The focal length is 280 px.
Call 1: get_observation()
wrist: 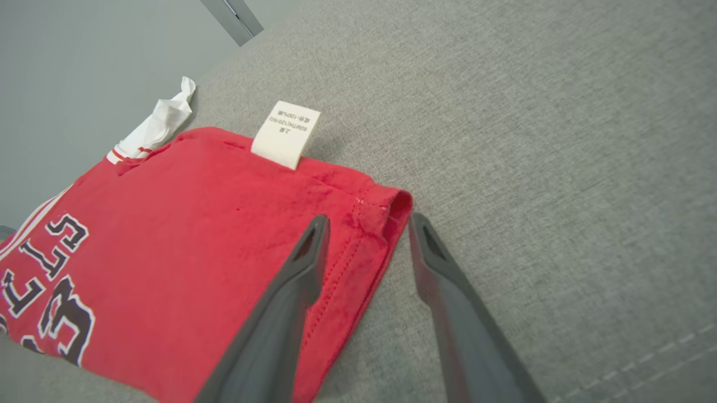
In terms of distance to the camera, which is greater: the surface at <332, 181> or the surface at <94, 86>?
The surface at <94, 86>.

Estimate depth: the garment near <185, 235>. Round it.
15 centimeters.

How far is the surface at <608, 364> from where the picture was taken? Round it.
8 centimeters.

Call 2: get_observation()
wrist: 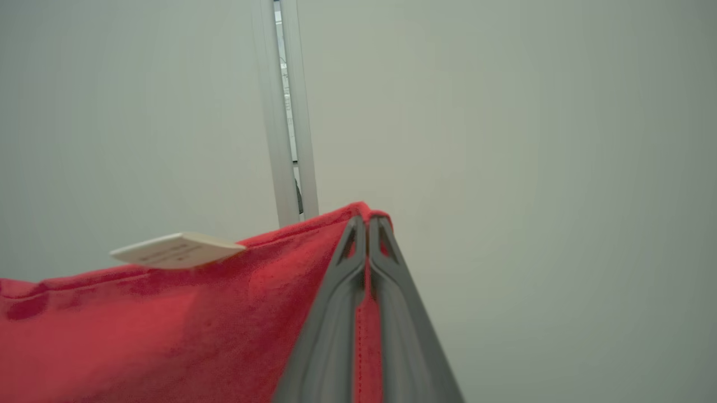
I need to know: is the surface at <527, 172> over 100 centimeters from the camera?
No.

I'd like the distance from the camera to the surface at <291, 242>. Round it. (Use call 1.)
13 centimeters.

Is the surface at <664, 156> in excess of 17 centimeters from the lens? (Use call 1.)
No.

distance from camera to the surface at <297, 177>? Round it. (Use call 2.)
53 centimeters.

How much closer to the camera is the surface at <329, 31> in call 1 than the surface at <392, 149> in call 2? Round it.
28 centimeters.

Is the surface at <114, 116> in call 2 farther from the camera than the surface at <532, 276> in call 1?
Yes.

